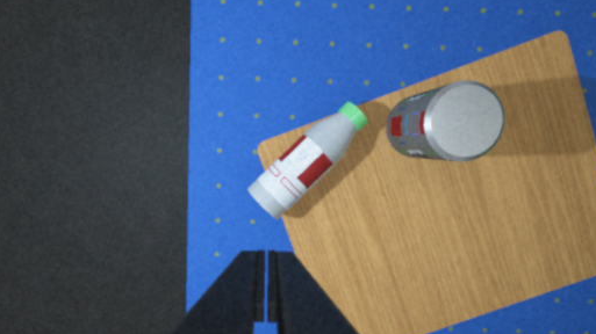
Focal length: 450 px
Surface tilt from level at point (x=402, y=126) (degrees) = 90
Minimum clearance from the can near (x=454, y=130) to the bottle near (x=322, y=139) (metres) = 0.024
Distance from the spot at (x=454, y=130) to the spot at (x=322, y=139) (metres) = 0.124
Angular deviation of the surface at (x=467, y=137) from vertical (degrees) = 90
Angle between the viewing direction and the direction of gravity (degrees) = 6
